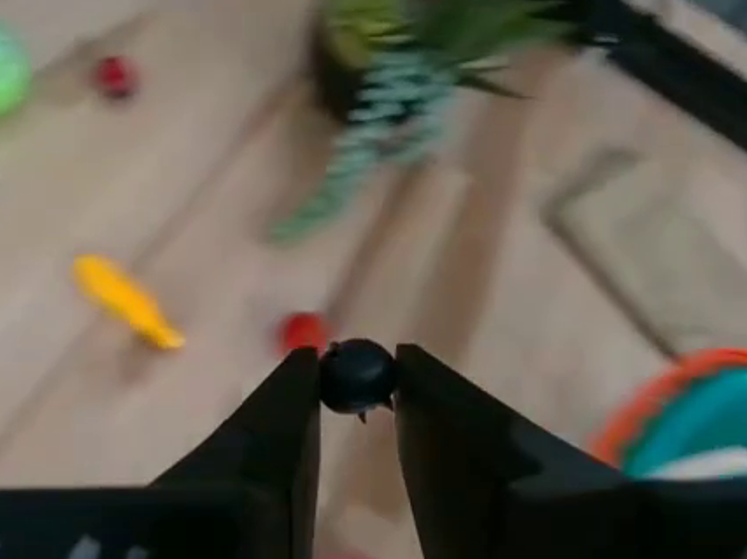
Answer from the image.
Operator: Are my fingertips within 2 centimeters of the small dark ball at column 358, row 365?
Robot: Yes
